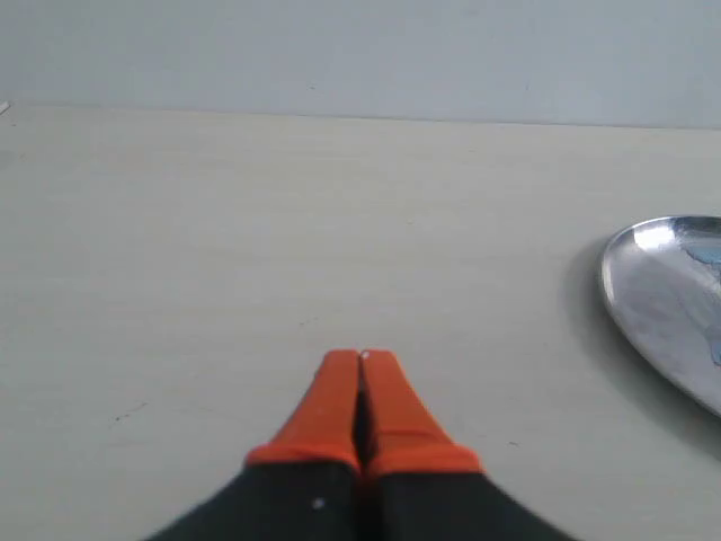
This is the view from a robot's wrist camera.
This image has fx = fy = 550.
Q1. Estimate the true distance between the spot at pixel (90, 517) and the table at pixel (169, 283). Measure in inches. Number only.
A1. 6.3

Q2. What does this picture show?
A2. A gripper's two fingertips point out over a mostly bare, pale tabletop, with part of a shiny round dish at the right edge.

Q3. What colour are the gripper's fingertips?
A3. Orange-red

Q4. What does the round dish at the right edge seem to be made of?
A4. Shiny metal

